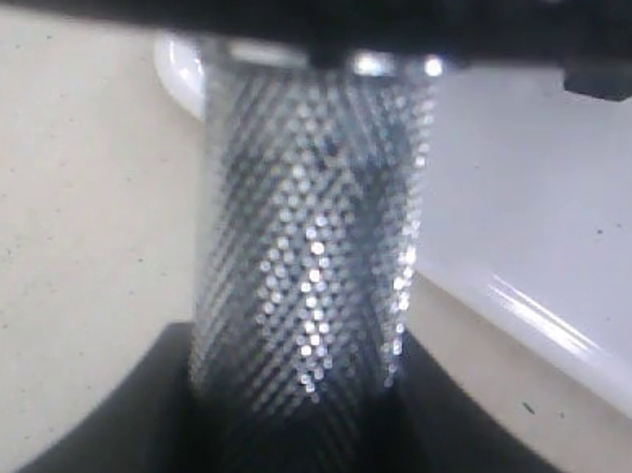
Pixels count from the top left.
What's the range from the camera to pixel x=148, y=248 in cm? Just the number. 26.7
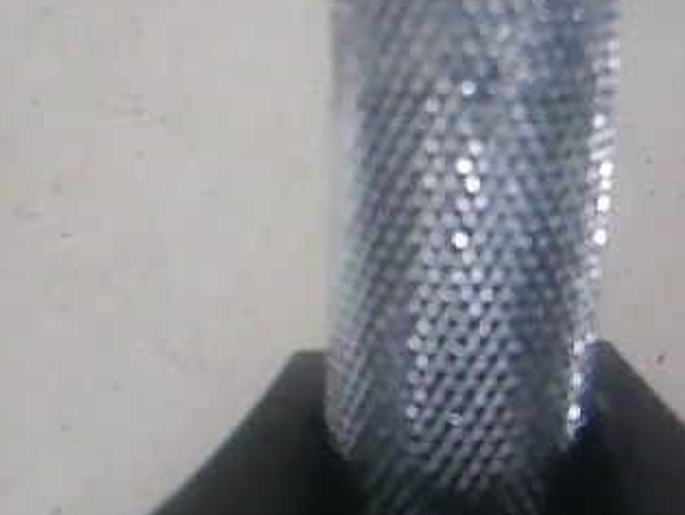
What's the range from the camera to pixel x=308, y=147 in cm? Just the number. 23.3
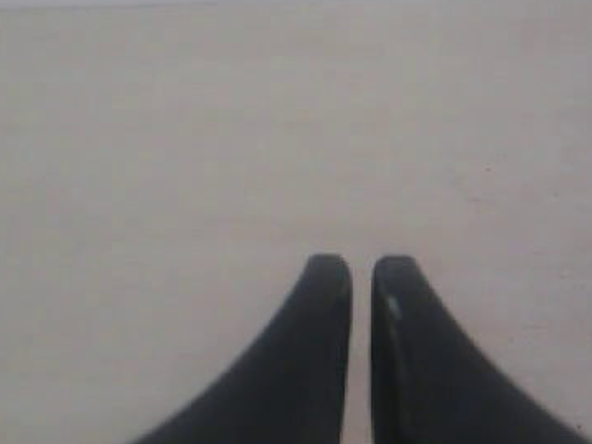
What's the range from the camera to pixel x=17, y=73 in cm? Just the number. 61.6
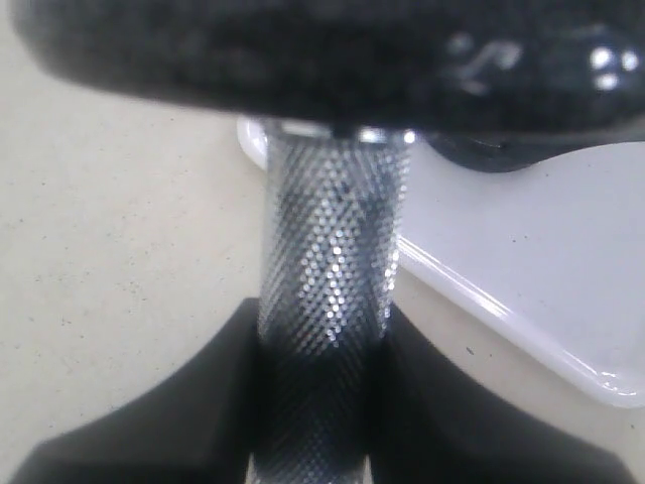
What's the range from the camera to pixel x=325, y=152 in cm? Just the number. 8.4
